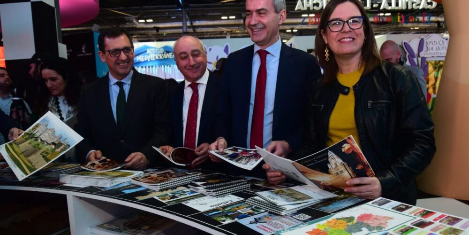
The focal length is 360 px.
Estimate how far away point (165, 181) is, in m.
1.927
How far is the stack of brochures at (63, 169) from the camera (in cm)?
239.5
